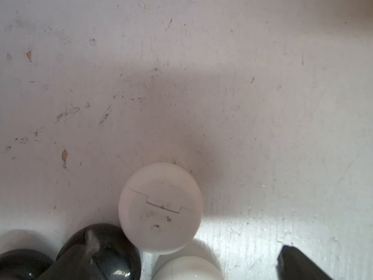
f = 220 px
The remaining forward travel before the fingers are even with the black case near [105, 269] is 0.6in.
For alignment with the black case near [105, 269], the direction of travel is left.
